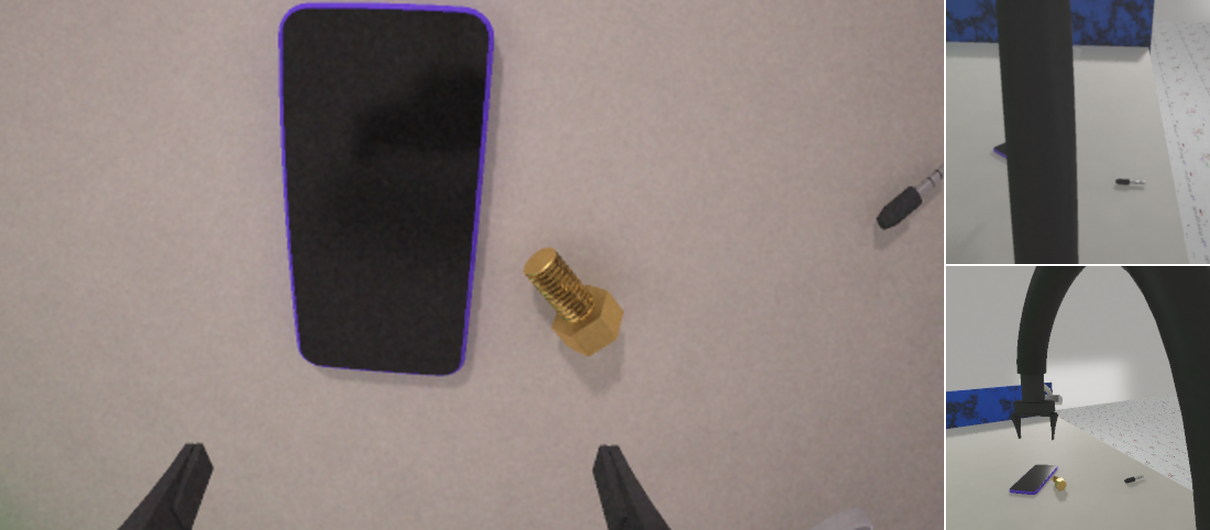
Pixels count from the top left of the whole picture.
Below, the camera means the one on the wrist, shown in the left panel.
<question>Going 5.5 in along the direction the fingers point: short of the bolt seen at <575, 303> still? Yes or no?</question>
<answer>No.</answer>
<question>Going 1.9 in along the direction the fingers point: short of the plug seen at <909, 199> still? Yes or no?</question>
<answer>Yes.</answer>
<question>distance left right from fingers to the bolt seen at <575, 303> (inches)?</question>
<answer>right 2.6</answer>
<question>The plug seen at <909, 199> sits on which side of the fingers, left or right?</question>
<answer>right</answer>
